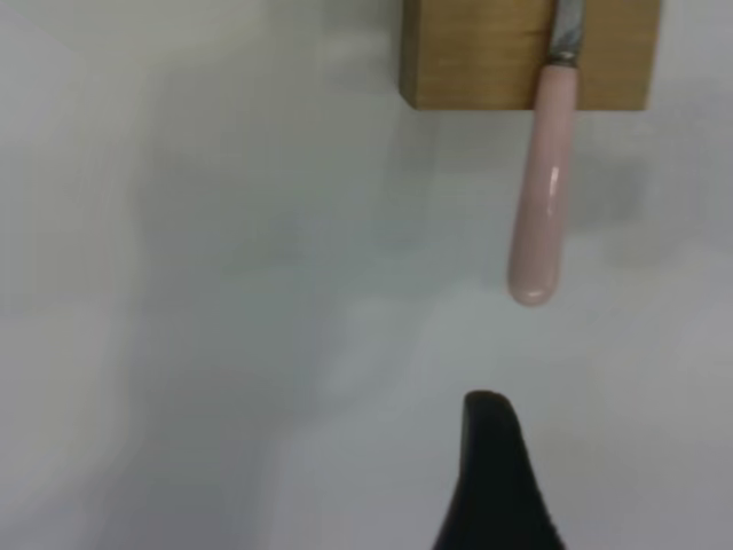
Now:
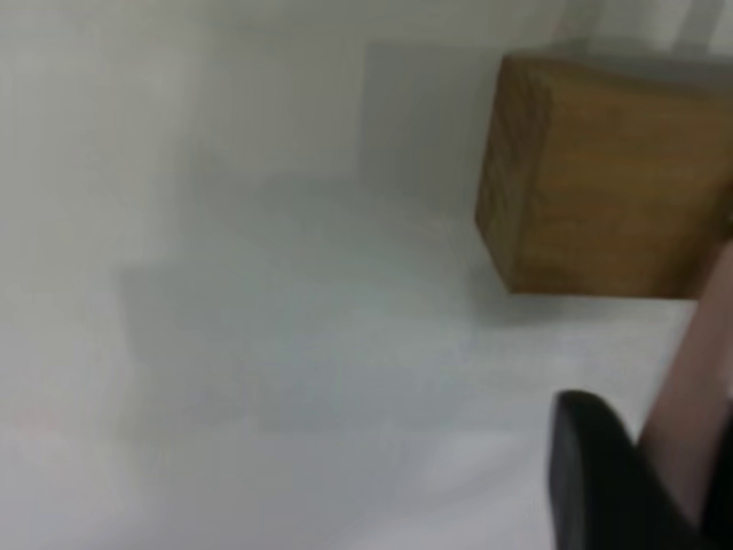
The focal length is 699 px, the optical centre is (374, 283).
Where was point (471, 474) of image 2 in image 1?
[422, 307]
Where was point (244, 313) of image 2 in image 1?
[253, 182]
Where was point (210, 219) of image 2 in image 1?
[228, 112]
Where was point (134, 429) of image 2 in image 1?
[178, 277]
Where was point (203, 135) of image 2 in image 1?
[222, 51]
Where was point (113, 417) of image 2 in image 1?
[163, 268]
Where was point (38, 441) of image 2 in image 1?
[109, 289]
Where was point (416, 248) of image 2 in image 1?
[370, 128]
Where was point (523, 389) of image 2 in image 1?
[454, 235]
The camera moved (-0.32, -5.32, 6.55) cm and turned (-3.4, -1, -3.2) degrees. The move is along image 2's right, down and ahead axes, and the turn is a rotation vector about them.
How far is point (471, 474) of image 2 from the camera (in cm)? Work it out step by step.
Match in image 1: (422, 307)
Lens distortion: small
Without the rotation = (422, 307) rotated by (3.4, 1, 3.2) degrees = (434, 269)
Parallax in y = 269 - 474 = -205 px
Pixels from centre = 269 - 283 = -14 px
Depth = (focal length * move down - pixels from centre * move ahead) / parallax = (699 * (-5.32) - (-14) * 6.55) / (-205) = (-3718.68 - (-91.7)) / (-205) = -3626.98 / (-205) = 17.7 cm
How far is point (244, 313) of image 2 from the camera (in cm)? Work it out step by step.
Match in image 1: (253, 182)
Lens distortion: small
Without the rotation = (253, 182) rotated by (3.4, 1, 3.2) degrees = (271, 133)
Parallax in y = 133 - 313 = -180 px
Pixels from centre = 133 - 283 = -150 px
Depth = (focal length * move down - pixels from centre * move ahead) / parallax = (699 * (-5.32) - (-150) * 6.55) / (-180) = (-3718.68 - (-982.5)) / (-180) = -2736.18 / (-180) = 15.2 cm
